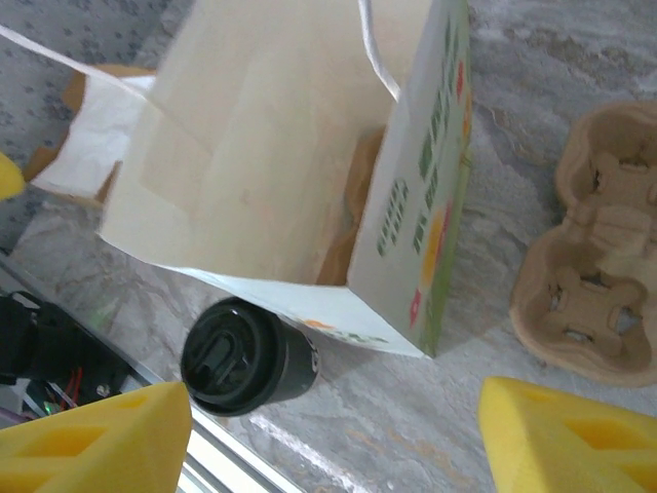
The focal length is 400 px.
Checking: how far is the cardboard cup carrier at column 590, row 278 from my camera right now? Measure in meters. I'd say 0.318 meters.
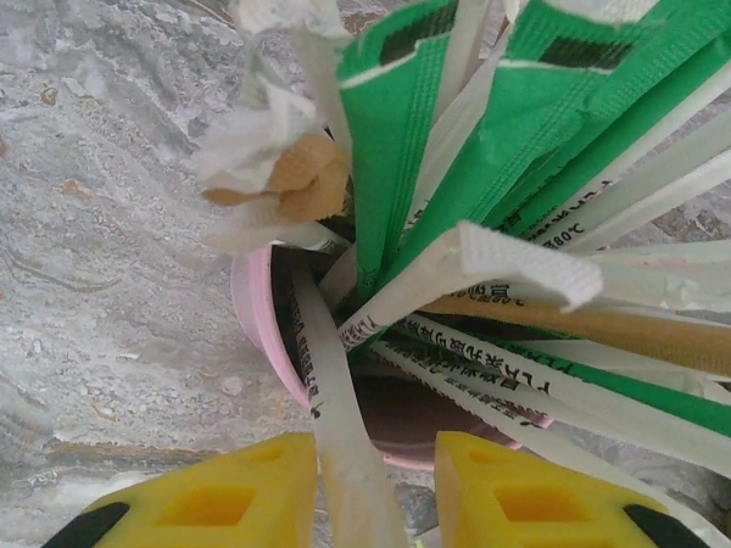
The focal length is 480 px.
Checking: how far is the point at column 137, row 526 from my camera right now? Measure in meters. I'd say 0.058 meters.
